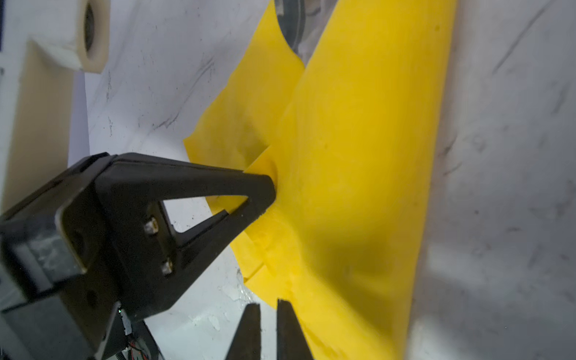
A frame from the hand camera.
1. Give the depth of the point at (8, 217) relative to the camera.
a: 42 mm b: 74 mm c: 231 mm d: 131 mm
b
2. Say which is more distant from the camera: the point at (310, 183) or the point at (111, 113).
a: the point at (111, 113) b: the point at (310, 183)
a
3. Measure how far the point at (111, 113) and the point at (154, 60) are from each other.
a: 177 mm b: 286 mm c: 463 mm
a
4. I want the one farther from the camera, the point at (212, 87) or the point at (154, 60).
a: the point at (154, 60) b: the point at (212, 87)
a
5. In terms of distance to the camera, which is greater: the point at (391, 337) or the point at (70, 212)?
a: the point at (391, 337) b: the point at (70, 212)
a
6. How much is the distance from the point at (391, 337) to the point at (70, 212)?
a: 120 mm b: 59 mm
a
